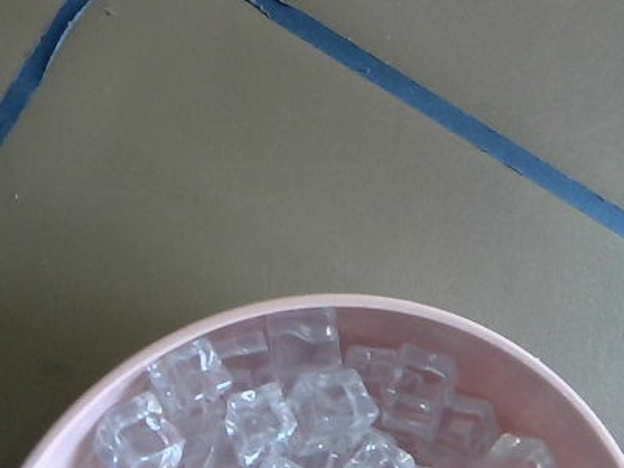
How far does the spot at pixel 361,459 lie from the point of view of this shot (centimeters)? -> Approximately 25.3 centimeters
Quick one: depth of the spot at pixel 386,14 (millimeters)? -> Approximately 300 millimeters
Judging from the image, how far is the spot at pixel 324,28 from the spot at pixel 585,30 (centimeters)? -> Approximately 11.5 centimeters
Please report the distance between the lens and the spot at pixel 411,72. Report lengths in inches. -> Approximately 11.9 inches
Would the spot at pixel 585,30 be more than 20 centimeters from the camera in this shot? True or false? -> True
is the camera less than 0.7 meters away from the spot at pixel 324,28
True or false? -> True
